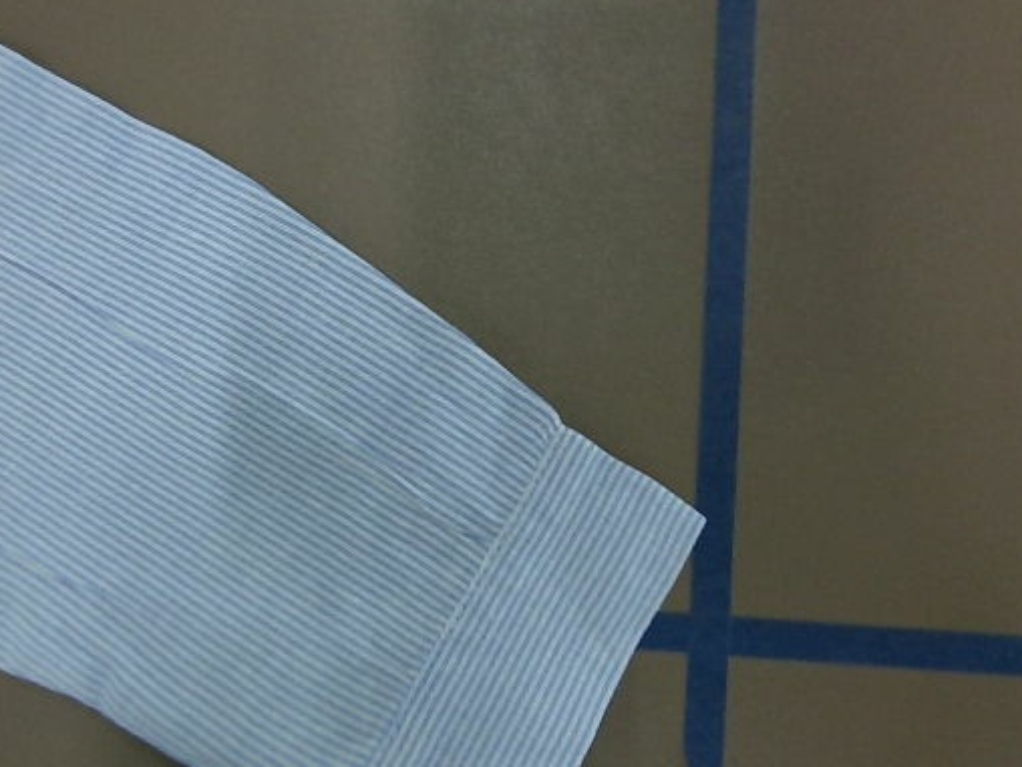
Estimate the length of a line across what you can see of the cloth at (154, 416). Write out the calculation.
True size ~ 14.2 cm
Edges: (20, 676), (270, 193)
Size in pixels = sqrt((270 - 20)**2 + (676 - 193)**2) = 544 px
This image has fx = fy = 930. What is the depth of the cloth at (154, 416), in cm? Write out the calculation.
Depth = focal length * true size / size in pixels = 930 * 14.2 / 544 = 24.3 cm
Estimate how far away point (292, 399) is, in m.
0.238
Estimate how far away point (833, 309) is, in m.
0.238
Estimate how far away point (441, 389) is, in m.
0.236
